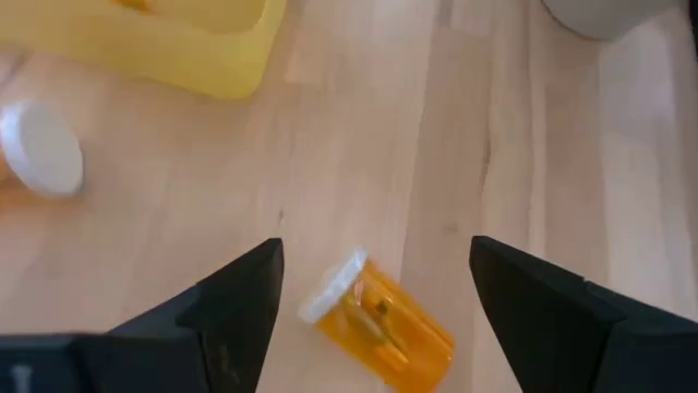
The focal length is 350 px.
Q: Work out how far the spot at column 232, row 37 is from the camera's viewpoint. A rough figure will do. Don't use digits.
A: six inches
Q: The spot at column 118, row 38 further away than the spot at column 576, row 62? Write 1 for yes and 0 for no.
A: 0
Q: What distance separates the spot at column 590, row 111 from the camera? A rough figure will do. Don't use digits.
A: eleven inches
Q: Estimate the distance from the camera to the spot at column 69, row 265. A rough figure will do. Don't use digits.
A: seven inches
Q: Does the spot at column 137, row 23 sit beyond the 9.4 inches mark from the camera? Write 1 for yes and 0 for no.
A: 0
